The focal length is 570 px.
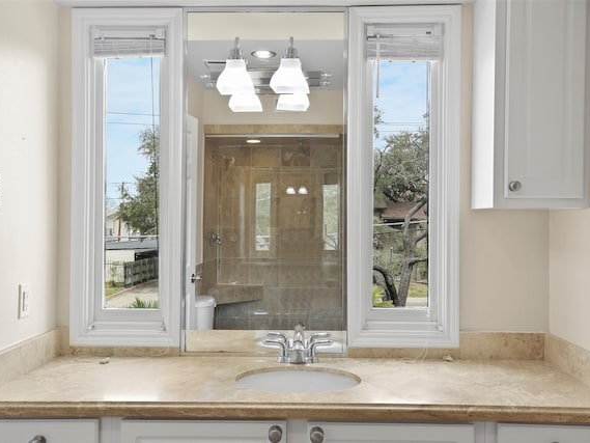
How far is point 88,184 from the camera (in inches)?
86.3

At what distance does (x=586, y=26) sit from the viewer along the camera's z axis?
71.5 inches

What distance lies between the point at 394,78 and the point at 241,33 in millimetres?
629

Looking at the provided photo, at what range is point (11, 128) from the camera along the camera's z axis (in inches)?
71.1

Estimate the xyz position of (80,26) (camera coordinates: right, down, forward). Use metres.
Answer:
(-0.83, -0.75, 2.18)

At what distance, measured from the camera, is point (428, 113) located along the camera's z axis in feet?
7.21

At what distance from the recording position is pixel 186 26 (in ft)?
7.27

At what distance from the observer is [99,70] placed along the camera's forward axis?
2226 mm

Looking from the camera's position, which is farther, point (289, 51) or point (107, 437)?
point (289, 51)

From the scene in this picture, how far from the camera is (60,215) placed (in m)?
2.18

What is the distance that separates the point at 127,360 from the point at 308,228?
0.83 m

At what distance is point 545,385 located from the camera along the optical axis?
70.8 inches

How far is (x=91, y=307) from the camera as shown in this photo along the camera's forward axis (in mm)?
2203

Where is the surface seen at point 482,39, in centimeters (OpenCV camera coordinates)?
(66, -64, 200)

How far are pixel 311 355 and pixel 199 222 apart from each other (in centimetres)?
66

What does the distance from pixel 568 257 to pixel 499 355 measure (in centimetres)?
45

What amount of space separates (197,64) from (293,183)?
61cm

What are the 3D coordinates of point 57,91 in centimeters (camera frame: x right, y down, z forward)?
(-91, -50, 217)

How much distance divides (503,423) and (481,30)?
132 cm

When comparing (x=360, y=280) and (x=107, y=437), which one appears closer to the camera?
(x=107, y=437)

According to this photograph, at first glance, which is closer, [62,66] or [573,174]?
[573,174]
